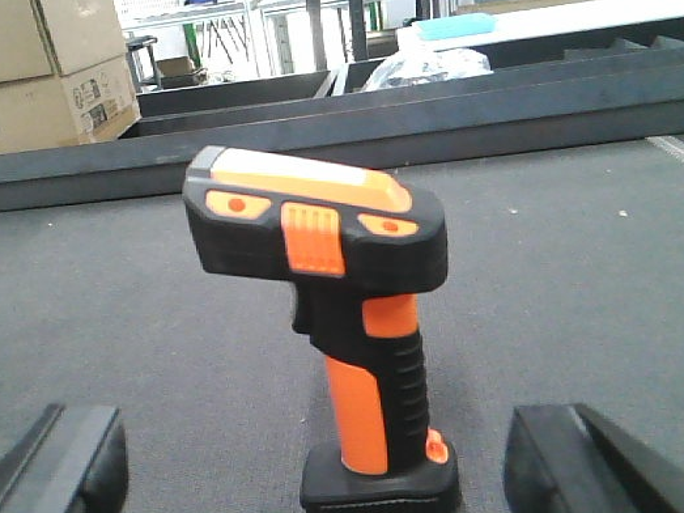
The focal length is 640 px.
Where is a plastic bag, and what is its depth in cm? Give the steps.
Pixel: (407, 67)
Endpoints: (373, 72), (486, 57)
Size in the image = sqrt((486 - 373)^2 + (72 - 57)^2) = 114 px
Real size: about 26.9 cm
Depth = focal length * real size / size in the image = 640 * 26.9 / 114 = 151.0 cm
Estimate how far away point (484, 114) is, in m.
0.783
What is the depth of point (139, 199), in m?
0.868
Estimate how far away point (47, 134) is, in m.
0.891
